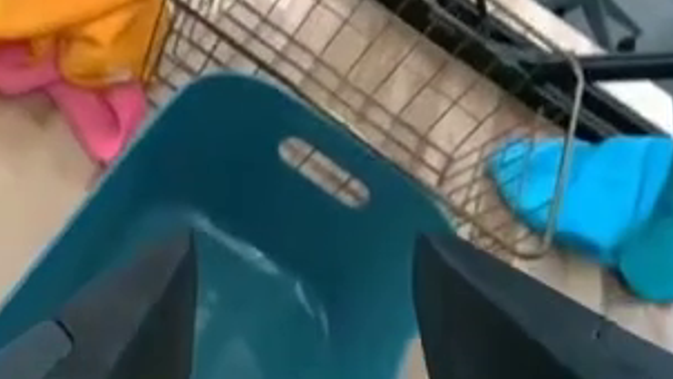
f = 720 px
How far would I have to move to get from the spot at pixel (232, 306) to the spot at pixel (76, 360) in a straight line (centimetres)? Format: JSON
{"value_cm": 39.5}
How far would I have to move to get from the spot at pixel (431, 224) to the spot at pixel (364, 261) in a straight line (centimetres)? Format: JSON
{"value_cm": 5.4}
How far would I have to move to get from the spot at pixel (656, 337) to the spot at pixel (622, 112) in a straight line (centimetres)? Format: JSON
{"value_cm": 24.7}
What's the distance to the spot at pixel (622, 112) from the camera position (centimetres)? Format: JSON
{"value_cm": 79.1}
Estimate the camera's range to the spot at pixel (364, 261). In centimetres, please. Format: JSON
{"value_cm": 45.3}
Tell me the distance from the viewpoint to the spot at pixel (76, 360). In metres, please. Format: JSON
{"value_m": 0.064}
